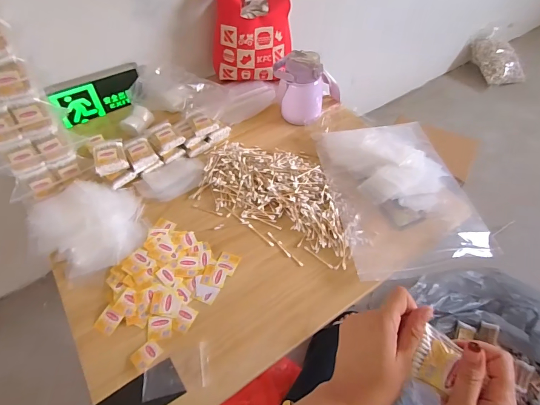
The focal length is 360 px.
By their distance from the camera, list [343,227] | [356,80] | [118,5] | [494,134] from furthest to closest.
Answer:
1. [356,80]
2. [494,134]
3. [118,5]
4. [343,227]

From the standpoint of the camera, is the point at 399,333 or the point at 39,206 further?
the point at 39,206

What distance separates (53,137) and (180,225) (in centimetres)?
30.1

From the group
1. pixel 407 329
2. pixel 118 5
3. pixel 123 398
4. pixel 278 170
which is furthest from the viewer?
pixel 118 5

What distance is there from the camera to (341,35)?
1.556 meters

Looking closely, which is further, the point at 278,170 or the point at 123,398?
the point at 278,170

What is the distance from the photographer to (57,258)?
2.327 ft

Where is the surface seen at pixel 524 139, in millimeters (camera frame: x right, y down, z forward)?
(1017, -252, 1356)

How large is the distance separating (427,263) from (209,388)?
0.437 m

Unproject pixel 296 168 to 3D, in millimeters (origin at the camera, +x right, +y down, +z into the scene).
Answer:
(59, -76, 786)

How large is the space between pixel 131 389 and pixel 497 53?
2165mm

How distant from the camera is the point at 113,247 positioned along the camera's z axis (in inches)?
27.36

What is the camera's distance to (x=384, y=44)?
5.327 feet

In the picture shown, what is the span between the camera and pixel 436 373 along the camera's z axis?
1.122ft

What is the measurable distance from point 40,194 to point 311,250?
575mm

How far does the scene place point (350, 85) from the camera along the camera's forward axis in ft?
5.455

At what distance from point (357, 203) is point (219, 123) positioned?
0.384 meters

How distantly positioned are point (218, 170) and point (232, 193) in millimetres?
69

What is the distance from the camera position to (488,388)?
12.78 inches

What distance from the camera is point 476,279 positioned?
1.145m

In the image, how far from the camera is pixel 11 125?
67.8cm

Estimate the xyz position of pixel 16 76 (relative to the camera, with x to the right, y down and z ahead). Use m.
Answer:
(-0.435, -0.218, 0.642)

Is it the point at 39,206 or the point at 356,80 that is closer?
the point at 39,206
